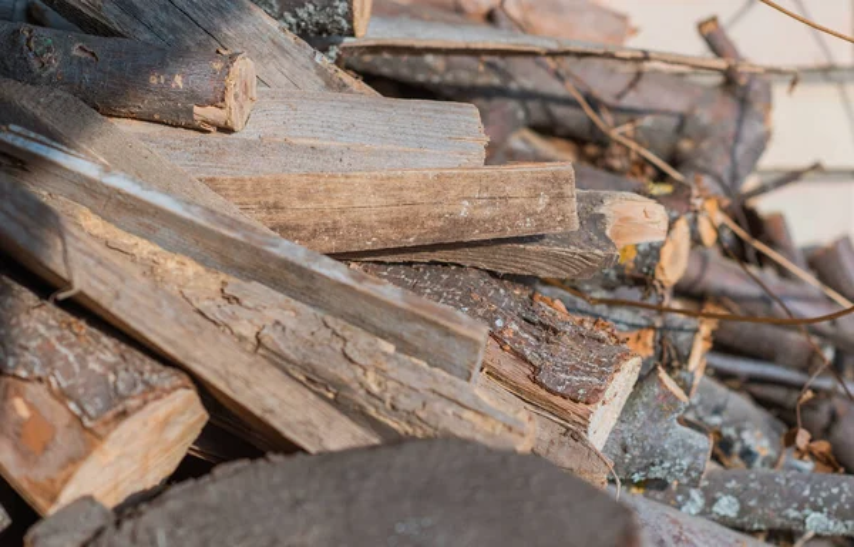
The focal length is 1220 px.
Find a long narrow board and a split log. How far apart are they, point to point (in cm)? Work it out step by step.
Long narrow board: pixel (326, 137), depth ≈ 83.7 cm
Split log: pixel (320, 353), depth ≈ 71.5 cm
Offset in the image plane ≈ 14.1 cm
Depth offset = 83.7 − 71.5 = 12.2 cm
Total distance = √(offset in the image plane² + depth offset²) = √(14.1² + 12.2²) = 18.6 cm
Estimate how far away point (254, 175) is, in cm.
80.5
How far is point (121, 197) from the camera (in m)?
0.734
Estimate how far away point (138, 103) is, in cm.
81.8
